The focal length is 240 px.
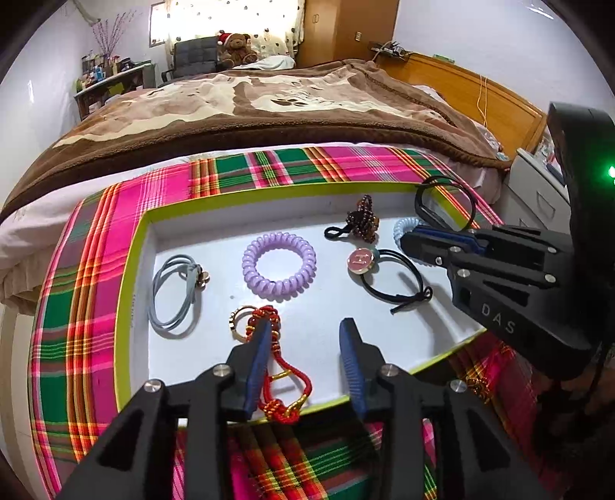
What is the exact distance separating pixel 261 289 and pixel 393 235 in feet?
0.41

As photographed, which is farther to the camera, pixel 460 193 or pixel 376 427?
pixel 460 193

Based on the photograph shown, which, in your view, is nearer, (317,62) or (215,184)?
(215,184)

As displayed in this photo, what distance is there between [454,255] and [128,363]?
0.624 ft

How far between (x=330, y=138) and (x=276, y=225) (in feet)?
1.03

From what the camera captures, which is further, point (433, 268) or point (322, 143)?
point (322, 143)

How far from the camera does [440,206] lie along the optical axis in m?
0.21

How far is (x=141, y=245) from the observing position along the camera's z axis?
5.50 inches

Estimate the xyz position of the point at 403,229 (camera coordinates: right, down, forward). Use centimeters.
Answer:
(9.1, -3.2, 20.2)

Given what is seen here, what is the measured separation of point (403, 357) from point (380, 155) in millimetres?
279

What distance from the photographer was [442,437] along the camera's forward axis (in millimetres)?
53

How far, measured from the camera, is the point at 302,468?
90 millimetres

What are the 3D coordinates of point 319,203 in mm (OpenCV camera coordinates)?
(13, -51, 195)

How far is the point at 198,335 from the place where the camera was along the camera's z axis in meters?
0.13

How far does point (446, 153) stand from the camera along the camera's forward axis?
0.50 metres

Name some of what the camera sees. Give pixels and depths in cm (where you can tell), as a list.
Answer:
- knotted charm [277, 365]: 12.4 cm
- coil tie [280, 264]
- tray [138, 246]: 13.6 cm
- bead bracelet [363, 220]

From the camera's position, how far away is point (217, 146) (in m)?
0.36

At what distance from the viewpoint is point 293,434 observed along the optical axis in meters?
0.10
